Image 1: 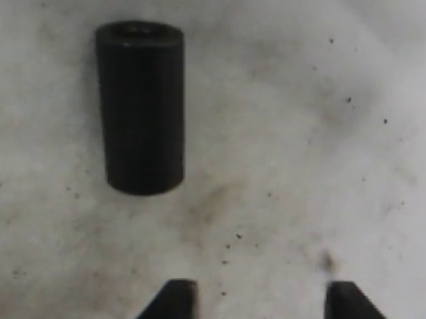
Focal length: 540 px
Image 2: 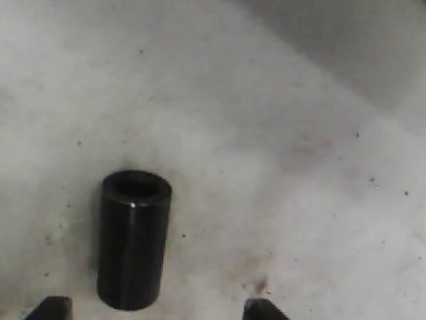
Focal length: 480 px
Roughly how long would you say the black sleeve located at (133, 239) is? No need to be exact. 39 millimetres
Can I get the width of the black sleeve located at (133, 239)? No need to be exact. 18 millimetres
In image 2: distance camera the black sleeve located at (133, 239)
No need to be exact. 119 millimetres
